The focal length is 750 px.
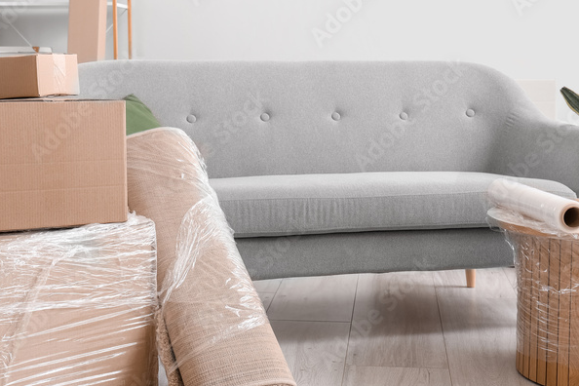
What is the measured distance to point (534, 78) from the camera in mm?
3508

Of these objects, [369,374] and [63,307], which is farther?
[369,374]

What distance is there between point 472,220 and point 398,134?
1.98 feet

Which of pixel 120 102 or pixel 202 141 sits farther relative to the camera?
pixel 202 141

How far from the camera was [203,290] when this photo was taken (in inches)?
64.3

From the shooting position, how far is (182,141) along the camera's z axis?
1900 mm

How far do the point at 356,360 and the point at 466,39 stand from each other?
2069 mm

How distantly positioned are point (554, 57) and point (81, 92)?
7.32ft

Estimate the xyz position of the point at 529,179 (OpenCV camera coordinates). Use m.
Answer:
(0.69, -0.04, 2.15)

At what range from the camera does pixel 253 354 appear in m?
1.57

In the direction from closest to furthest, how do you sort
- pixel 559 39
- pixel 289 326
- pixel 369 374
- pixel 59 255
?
pixel 59 255 < pixel 369 374 < pixel 289 326 < pixel 559 39

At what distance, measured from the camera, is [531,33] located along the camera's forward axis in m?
3.49

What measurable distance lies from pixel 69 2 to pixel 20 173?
2062 mm

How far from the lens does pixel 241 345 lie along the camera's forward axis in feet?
5.18

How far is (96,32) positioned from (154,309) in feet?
6.30

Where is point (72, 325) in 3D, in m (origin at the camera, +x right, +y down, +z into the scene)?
(-0.42, 0.25, 1.49)

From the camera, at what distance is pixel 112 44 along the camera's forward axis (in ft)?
11.5

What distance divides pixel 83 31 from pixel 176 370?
2075 mm

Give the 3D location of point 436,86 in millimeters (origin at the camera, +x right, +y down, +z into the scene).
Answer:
(517, -376, 2628)

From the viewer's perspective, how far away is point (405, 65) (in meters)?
2.64

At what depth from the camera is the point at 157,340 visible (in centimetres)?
161

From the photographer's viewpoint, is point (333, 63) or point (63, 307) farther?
point (333, 63)

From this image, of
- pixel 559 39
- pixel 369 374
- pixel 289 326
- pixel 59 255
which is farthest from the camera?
pixel 559 39
